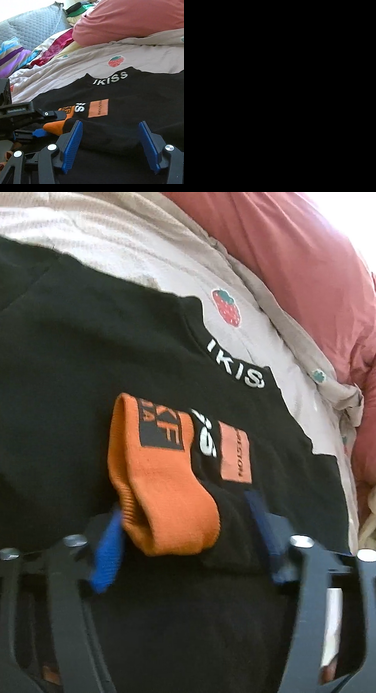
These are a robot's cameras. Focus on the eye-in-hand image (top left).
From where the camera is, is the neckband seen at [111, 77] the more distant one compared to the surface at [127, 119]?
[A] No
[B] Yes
B

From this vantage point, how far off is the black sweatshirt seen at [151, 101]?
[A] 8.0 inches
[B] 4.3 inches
A

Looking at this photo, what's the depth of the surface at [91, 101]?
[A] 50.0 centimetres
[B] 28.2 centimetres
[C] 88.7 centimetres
B

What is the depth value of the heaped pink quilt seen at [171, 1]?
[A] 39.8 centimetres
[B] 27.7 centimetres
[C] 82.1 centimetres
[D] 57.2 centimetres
B

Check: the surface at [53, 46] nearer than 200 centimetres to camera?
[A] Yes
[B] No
A

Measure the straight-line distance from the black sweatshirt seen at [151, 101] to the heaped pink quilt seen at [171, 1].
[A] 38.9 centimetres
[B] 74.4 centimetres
A

